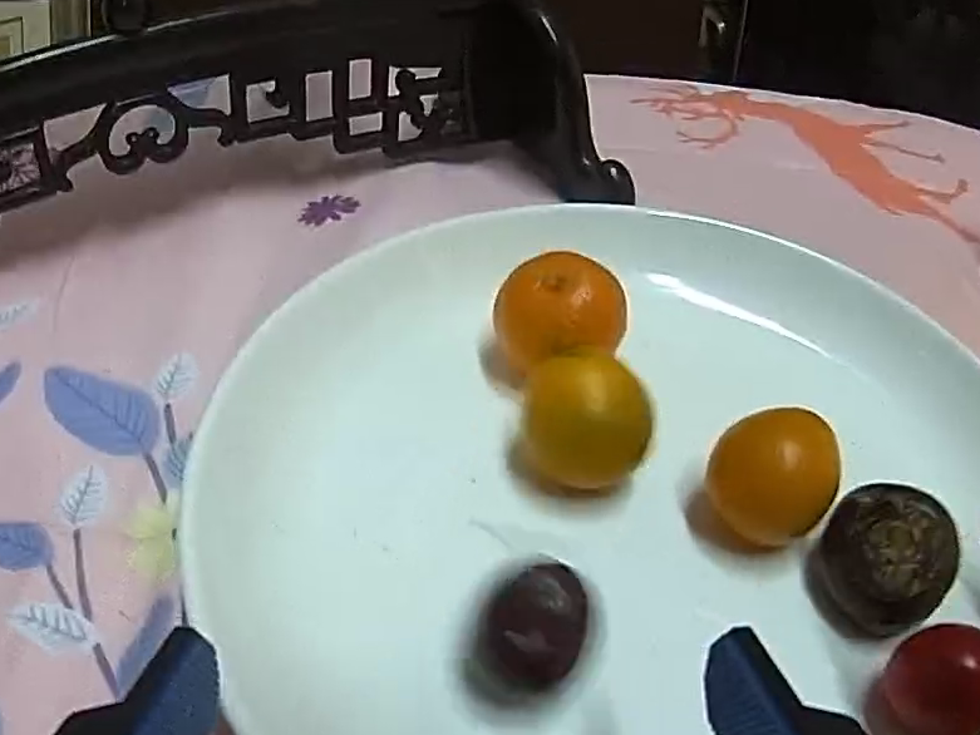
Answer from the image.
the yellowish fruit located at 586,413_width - 1.3 inches
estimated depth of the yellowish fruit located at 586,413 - 7.6 inches
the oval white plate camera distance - 7.9 inches
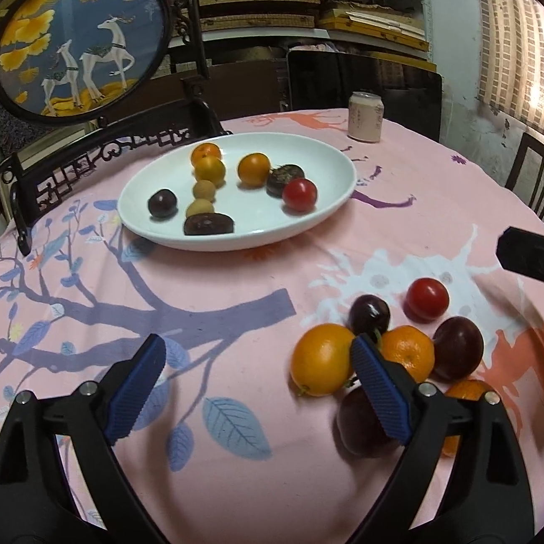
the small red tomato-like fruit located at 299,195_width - 1.2 inches
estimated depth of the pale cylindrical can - 14.0 inches
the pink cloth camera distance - 7.0 inches
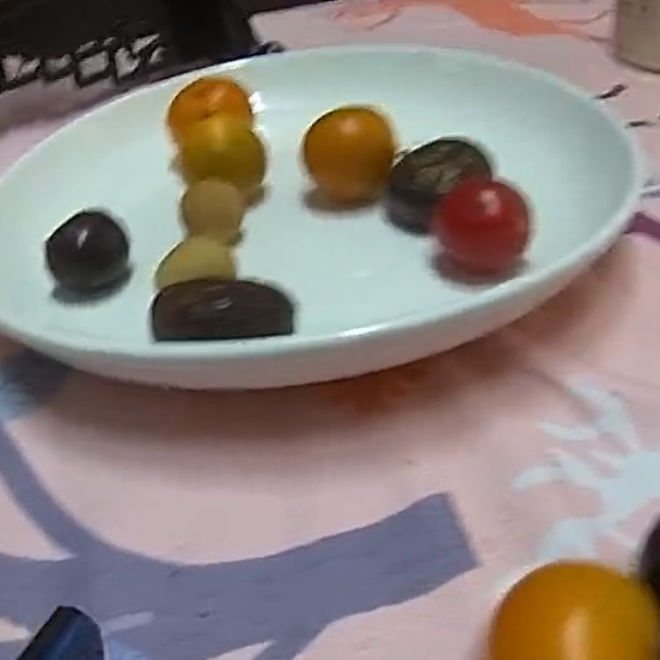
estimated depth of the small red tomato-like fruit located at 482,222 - 8.6 inches
